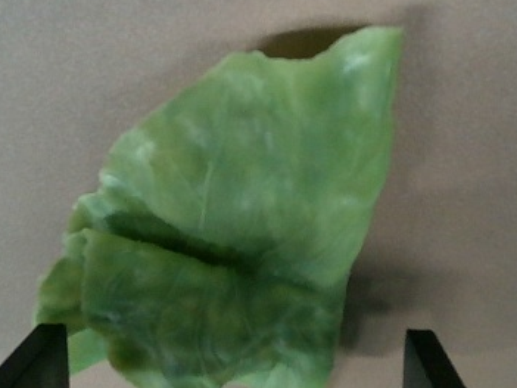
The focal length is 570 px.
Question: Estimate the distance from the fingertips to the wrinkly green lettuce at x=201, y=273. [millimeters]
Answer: 42

